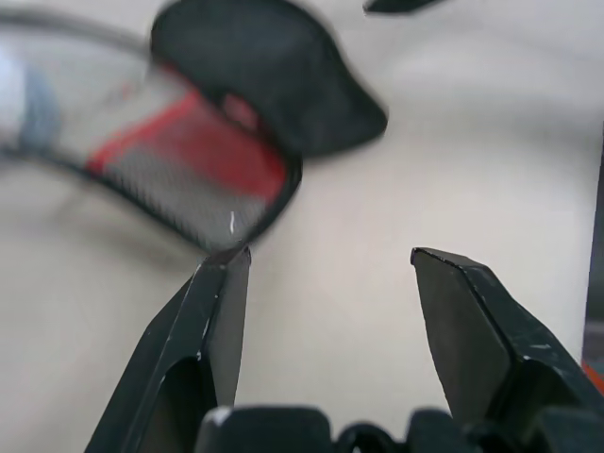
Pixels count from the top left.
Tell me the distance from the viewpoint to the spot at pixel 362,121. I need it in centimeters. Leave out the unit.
29.0
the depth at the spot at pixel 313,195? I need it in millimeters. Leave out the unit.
251
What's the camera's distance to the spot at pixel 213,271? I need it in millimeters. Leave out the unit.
76
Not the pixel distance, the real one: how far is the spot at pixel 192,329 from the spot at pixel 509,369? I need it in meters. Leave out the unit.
0.053
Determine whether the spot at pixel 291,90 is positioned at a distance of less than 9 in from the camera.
No.
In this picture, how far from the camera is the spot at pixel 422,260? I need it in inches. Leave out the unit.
3.9
